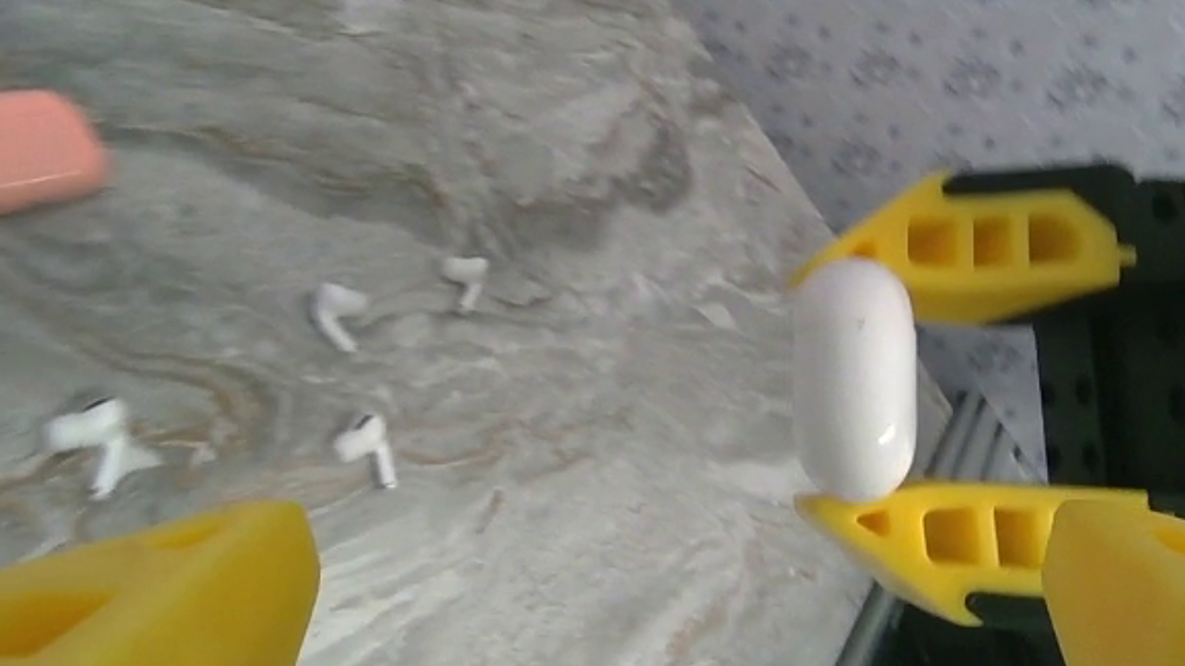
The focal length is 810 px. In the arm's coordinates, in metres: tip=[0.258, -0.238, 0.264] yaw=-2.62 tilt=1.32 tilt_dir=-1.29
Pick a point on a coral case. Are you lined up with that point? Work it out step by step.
Coral case: pixel (42, 151)
Going straight down, the gripper lands: below the image
Gap right in the image ≈ -0.106 m
Gap up in the image ≈ 0.182 m
Image right, in the arm's axes = (cos(yaw), sin(yaw)) = (cos(-2.62), sin(-2.62)) = (-0.867, -0.498)
Image up, in the arm's axes = (-sin(yaw), cos(yaw)) = (0.498, -0.867)
Move = gap right · image right + gap up · image up = -0.106 · (-0.867, -0.498) + 0.182 · (0.498, -0.867) = (0.183, -0.105) m
Goal = tip + move = (0.258, -0.238) + (0.183, -0.105) = (0.441, -0.343) m
Distance to move = √(0.183² + (-0.105)²) = 0.211 m
Lined up (within 0.02 m)? 0.211 ≥ 0.02, so no
